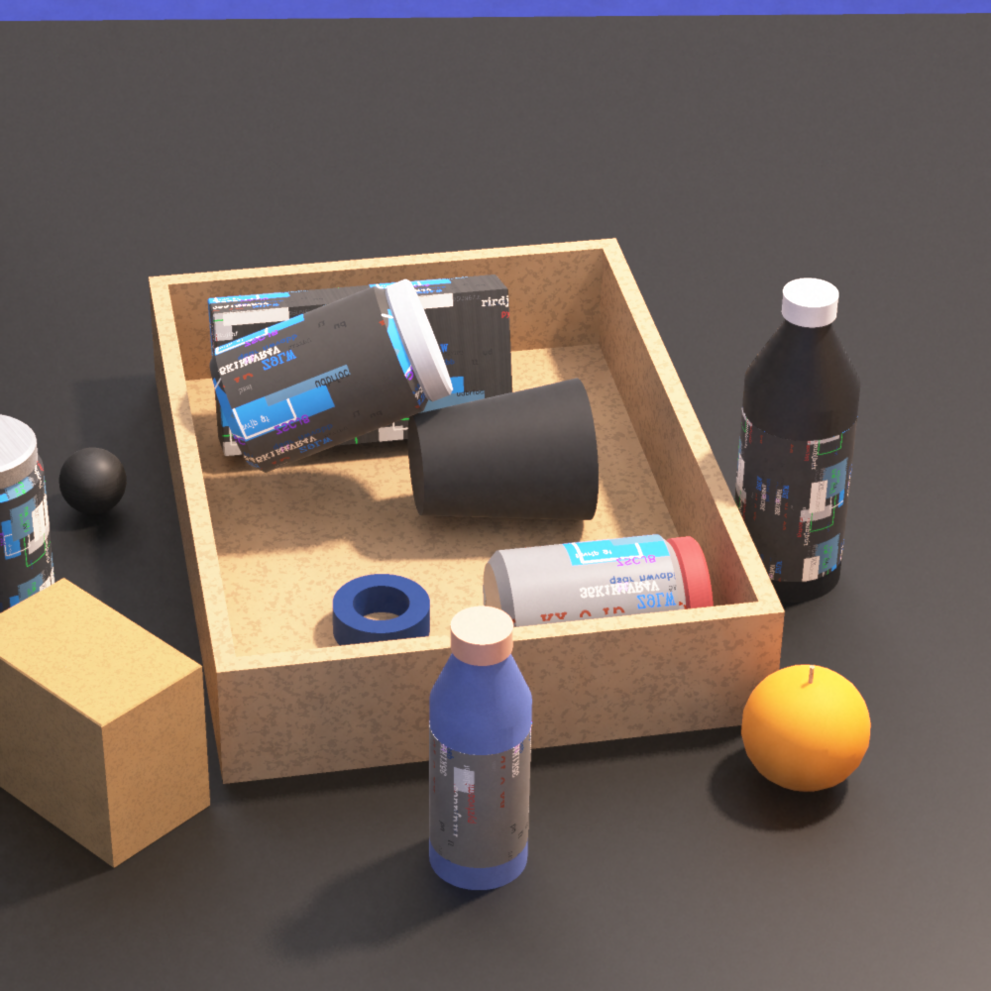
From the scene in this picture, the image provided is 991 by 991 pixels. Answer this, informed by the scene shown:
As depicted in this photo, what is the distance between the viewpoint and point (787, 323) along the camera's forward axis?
1.509 metres

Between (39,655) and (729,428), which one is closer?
(39,655)

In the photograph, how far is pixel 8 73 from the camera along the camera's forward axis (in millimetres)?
2119

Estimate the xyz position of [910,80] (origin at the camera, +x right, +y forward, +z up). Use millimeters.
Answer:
(321, 2133, 321)

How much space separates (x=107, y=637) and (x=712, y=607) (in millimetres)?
317

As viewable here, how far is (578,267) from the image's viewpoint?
1.770 meters

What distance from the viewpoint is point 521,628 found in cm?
144.0

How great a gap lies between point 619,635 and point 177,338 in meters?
0.437

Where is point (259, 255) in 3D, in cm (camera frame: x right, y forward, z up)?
(-16.3, 190.0, 16.6)

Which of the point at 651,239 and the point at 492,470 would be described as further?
the point at 651,239

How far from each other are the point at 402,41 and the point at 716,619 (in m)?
0.863

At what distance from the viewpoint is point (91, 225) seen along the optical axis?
193.0 centimetres

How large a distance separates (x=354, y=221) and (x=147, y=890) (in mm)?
685

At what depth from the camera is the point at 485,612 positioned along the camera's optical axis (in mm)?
1329

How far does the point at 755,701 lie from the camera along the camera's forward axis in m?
1.434

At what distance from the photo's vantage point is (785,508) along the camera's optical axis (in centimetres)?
154.8

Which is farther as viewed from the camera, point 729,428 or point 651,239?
point 651,239
